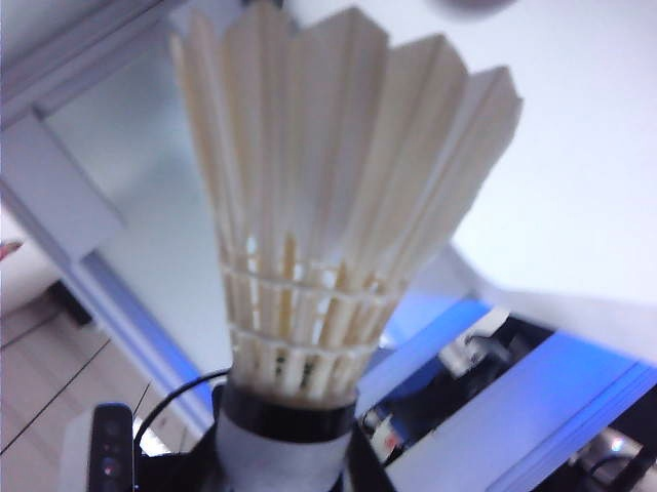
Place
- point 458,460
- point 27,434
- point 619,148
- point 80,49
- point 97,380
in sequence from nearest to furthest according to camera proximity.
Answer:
point 619,148 < point 80,49 < point 458,460 < point 27,434 < point 97,380

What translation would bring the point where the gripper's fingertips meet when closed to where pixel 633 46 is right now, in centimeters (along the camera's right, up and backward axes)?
(11.5, 10.7, -6.9)

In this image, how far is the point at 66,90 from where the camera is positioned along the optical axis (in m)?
0.609

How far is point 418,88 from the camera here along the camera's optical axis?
6.3 cm

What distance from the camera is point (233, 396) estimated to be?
0.085 metres

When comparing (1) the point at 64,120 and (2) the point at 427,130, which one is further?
(1) the point at 64,120

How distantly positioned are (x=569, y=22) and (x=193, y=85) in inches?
6.78

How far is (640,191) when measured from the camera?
210 millimetres

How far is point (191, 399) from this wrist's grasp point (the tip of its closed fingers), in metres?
0.601

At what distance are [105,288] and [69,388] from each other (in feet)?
9.853

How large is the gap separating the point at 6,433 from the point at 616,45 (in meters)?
3.250

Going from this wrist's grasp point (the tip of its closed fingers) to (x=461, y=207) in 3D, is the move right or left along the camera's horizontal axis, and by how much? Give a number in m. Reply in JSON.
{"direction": "right", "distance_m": 0.030}

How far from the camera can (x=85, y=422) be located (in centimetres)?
21.8

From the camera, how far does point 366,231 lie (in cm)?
7.0

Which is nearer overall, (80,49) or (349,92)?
(349,92)

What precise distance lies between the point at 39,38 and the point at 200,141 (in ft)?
2.078

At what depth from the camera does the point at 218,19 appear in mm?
620

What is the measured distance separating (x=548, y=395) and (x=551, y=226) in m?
0.566

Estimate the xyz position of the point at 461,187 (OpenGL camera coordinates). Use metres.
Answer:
(0.021, 0.009, -0.076)

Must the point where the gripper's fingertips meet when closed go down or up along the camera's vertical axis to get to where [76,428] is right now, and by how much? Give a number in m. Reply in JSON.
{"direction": "down", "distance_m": 0.049}

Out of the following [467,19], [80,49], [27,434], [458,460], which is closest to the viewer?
[467,19]

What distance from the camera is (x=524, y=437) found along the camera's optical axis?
73.4 centimetres

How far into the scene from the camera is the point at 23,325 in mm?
3001

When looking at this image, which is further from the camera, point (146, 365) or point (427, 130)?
point (146, 365)

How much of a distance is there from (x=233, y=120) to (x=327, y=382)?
0.046 metres

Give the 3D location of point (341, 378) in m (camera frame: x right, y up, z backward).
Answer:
(0.001, -0.023, -0.081)

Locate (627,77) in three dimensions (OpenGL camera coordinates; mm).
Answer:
(110, 63, -175)
